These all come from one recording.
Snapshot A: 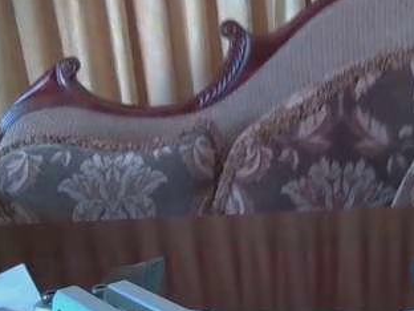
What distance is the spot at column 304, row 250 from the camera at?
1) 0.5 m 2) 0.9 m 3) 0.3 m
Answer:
1)
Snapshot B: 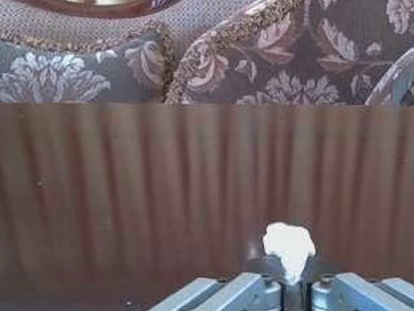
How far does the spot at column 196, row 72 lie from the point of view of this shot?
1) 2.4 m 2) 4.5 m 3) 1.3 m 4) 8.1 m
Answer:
3)
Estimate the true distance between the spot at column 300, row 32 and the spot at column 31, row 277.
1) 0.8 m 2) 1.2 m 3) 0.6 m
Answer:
2)
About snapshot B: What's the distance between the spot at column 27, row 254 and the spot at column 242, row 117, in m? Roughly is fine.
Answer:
0.2 m
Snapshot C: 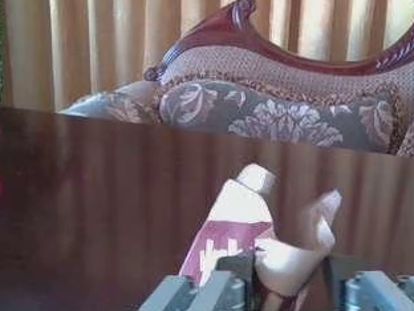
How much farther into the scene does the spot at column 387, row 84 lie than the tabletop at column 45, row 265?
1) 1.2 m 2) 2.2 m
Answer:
1)
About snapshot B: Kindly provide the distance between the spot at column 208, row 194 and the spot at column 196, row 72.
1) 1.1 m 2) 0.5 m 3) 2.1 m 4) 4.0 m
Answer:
1)
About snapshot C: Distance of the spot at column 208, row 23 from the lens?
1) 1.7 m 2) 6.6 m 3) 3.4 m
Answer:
1)
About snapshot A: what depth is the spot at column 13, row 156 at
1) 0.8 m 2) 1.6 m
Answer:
2)
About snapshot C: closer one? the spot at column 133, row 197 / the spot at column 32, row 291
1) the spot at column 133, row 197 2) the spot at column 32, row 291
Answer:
2)
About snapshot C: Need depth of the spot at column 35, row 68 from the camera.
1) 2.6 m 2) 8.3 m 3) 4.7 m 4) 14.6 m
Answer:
1)
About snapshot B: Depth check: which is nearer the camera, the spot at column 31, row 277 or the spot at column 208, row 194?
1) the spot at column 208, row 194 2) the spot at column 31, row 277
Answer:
2)
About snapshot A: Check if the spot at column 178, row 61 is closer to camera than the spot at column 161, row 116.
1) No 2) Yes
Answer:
1)
